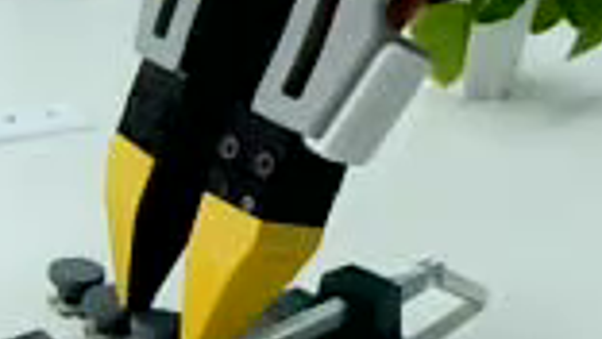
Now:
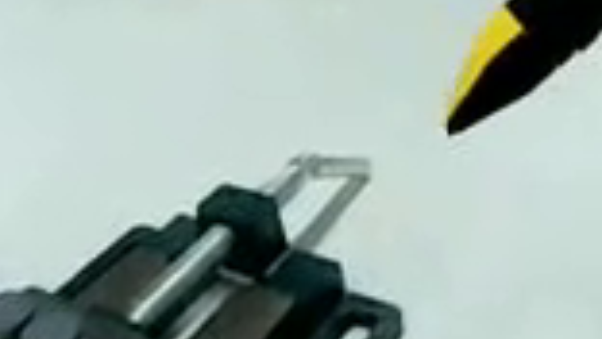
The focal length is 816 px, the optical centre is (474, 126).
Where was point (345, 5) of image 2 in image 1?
[480, 156]
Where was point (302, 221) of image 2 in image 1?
[418, 323]
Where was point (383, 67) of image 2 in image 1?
[511, 215]
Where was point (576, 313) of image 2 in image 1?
out of view
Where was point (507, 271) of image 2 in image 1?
out of view
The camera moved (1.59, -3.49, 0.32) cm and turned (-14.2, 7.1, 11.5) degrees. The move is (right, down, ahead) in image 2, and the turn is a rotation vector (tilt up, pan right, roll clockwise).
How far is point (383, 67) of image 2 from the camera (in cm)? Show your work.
In image 1: (511, 215)
Lens distortion: small
With the camera's turn undone = (511, 215) rotated by (14.2, -7.1, -11.5) degrees = (407, 14)
Parallax in y = 14 - 67 = -53 px
Pixels from centre = 14 - 126 = -112 px
Depth = (focal length × move down - pixels from centre × move ahead) / parallax = (816 × (-3.49) - (-112) × 0.32) / (-53) = (-2847.84 - (-35.84)) / (-53) = -2812 / (-53) = 53.1 cm
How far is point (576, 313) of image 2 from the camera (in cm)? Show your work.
In image 1: out of view, so can't triangulate
Depth by eye ≈ 32.4 cm
